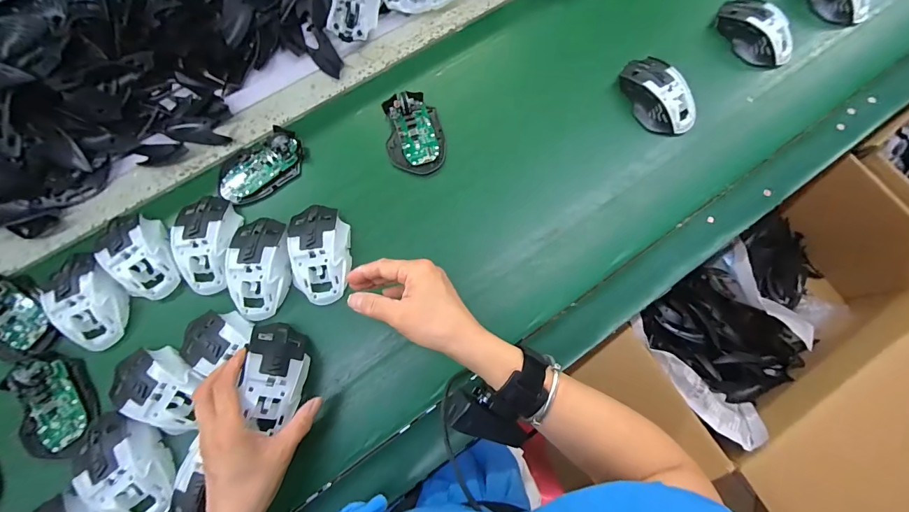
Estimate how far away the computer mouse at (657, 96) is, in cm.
51.9
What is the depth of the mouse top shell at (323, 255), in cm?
45.2
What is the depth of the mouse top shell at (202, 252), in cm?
45.3
